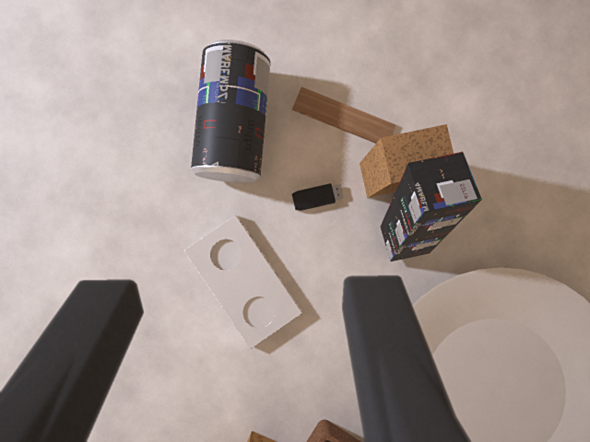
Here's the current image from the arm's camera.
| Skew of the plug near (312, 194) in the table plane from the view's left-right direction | 13 degrees |
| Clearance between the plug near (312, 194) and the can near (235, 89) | 38 mm |
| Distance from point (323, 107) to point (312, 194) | 93 mm |
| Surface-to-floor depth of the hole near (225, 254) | 5 mm |
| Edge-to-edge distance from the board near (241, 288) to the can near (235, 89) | 34 mm |
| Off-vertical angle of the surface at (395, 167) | 90 degrees |
